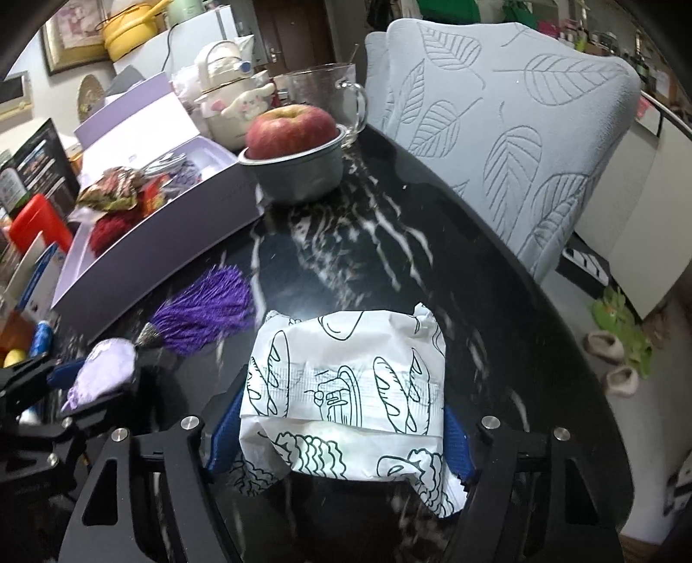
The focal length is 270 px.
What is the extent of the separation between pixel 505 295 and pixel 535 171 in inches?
7.56

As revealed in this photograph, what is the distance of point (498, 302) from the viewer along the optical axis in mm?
144

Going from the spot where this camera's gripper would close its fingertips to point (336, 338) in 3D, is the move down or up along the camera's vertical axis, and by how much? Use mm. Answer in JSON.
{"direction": "up", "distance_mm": 22}

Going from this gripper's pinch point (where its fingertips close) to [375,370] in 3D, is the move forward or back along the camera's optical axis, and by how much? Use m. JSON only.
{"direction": "back", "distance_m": 0.046}

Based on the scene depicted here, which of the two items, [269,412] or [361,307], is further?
[361,307]

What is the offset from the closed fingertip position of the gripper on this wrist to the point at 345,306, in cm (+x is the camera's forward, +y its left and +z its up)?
(2.9, -0.2, 3.0)

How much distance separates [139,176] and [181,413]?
11.68 inches

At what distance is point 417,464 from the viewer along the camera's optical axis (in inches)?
2.59

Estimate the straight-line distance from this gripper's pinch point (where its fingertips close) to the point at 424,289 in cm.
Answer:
7.1

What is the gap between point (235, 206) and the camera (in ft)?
0.680

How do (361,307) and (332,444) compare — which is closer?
(332,444)

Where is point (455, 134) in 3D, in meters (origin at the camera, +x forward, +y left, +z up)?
(0.306, -0.165, 0.232)

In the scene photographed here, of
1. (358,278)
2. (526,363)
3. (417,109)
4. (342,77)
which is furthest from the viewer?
(417,109)

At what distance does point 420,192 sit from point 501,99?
20.5 cm

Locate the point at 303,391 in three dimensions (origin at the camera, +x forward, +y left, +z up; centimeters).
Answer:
(8.4, 1.2, -3.2)

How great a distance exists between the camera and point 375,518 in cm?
8.8

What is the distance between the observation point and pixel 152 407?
0.432 feet

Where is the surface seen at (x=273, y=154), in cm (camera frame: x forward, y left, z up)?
(17.7, 5.0, 10.7)

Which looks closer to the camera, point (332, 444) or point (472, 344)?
point (332, 444)

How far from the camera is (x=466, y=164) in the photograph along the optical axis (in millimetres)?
304

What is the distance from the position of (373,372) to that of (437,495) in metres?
0.047

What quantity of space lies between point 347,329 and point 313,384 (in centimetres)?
2.2

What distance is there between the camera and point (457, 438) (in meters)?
0.068

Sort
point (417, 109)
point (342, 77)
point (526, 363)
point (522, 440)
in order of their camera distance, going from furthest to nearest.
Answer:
point (417, 109) > point (342, 77) > point (526, 363) > point (522, 440)

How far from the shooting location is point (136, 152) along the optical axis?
28.3 centimetres

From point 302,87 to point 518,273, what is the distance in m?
0.278

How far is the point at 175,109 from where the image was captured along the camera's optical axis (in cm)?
31.8
